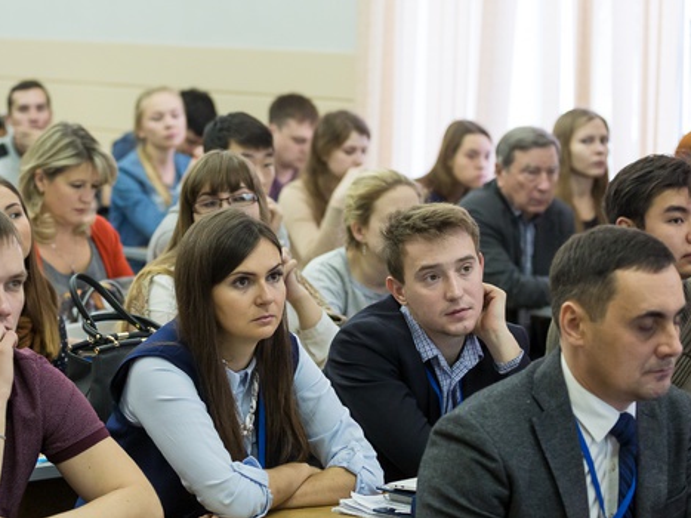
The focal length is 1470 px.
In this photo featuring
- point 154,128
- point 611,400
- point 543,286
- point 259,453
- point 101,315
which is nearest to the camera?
point 611,400

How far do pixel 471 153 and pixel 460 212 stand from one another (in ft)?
10.9

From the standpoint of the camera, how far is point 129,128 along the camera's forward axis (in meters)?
9.16

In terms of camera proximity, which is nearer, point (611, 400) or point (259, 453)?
point (611, 400)

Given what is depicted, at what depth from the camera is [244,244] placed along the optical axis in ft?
9.85

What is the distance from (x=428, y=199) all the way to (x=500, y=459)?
432 centimetres

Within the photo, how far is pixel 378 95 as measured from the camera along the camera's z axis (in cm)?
808

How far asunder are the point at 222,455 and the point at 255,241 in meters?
0.45

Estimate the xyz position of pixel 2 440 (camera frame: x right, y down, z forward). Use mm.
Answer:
(-581, 307, 2458)

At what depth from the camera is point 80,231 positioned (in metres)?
5.16

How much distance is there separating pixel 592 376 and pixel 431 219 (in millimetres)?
1093

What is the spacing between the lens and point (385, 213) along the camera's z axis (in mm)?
4595

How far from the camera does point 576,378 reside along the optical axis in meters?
2.40

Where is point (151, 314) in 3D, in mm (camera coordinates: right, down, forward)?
(-544, 156, 4103)

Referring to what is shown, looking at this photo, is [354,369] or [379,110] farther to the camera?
[379,110]

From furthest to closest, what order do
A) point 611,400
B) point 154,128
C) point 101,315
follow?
point 154,128 > point 101,315 > point 611,400

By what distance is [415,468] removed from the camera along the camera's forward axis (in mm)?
3388

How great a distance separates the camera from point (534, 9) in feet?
24.9

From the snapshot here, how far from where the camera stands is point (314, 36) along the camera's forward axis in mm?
8415

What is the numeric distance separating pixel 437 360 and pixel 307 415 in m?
0.41

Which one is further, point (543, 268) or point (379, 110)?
point (379, 110)

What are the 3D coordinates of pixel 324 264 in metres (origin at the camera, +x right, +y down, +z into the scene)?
(-0.07, 0.02, 4.81)

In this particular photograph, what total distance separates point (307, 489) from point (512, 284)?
3079 mm
